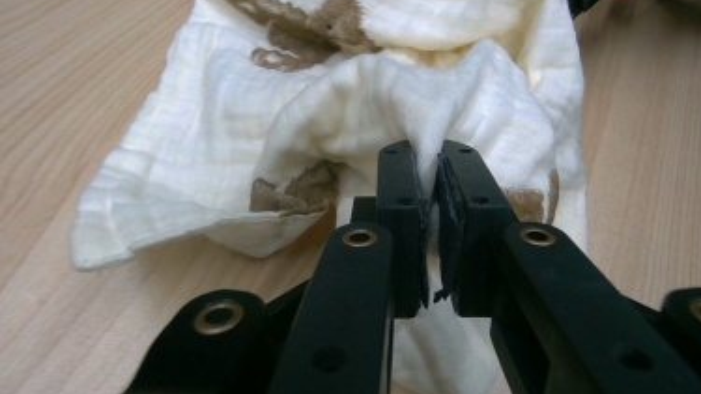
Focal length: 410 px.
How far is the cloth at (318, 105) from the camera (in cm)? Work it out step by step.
Actual span ≈ 16.5 cm
Endpoints: (139, 114), (581, 93)
Apparent span = √((581 - 139)² + (114 - 93)²) = 442 px
Depth = focal length · actual span / apparent span = 410 · 16.5 / 442 = 15.3 cm
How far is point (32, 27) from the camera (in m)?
0.176
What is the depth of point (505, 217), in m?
0.080
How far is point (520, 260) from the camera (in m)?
0.067
